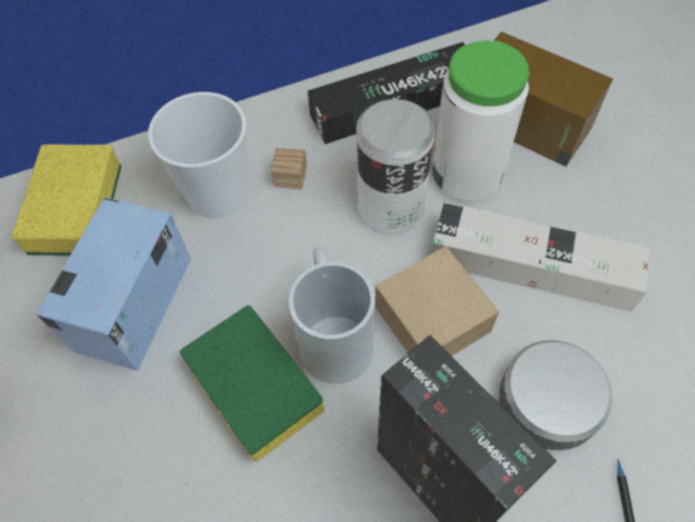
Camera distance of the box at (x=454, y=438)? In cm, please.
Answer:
37.1 cm
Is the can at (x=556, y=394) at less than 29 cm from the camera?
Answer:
no
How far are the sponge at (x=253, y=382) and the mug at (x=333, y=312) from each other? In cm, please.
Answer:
9.7 cm
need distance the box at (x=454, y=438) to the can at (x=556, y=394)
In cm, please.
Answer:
18.7 cm
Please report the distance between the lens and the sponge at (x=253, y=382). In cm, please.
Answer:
54.3 cm
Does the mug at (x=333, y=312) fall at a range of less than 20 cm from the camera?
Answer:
no
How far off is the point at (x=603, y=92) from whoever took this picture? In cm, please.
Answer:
63.4 cm
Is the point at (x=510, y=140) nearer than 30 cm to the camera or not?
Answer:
no
